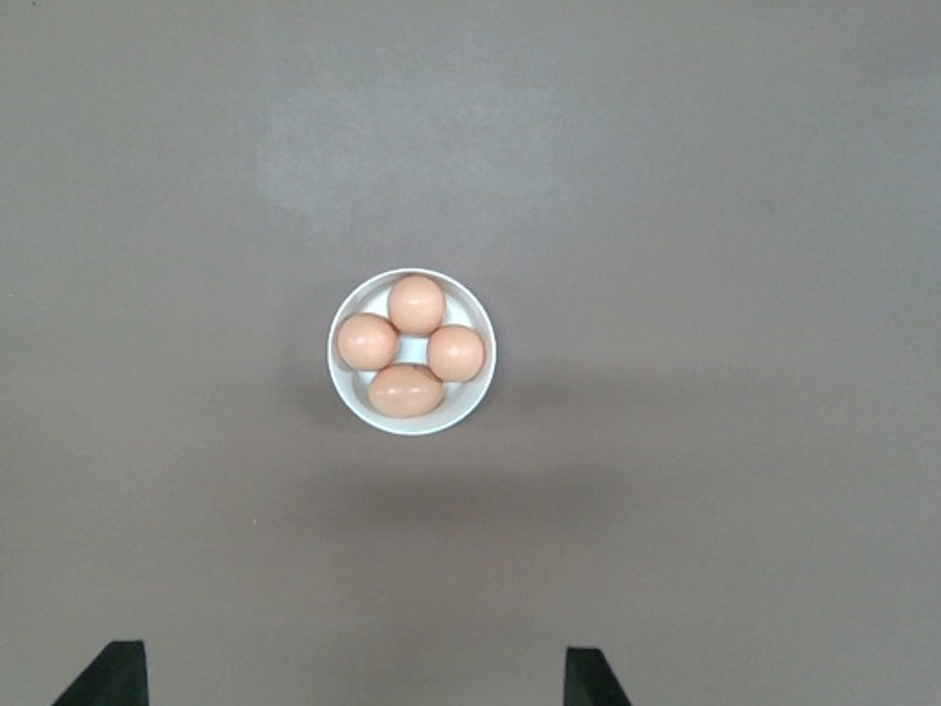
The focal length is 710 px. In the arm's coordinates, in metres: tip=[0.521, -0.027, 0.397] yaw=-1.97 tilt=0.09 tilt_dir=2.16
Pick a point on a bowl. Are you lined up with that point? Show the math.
Bowl: pixel (412, 418)
Spot straight below the gripper: (412, 391)
Gap right in the picture ≈ 0.000 m
Gap up in the picture ≈ -0.021 m
Picture right, in the arm's axes = (cos(yaw), sin(yaw)) = (cos(-1.97), sin(-1.97)) = (-0.389, -0.921)
Picture up, in the arm's axes = (-sin(yaw), cos(yaw)) = (0.921, -0.389)
Move = gap right · picture right + gap up · picture up = 0.000 · (-0.389, -0.921) + (-0.021) · (0.921, -0.389) = (-0.019, 0.008) m
New position = tip + move = (0.521, -0.027) + (-0.019, 0.008) = (0.502, -0.019) m
Distance to move = √((-0.019)² + 0.008²) = 0.021 m
Lined up (within 0.02 m)? 0.021 ≥ 0.02, so no
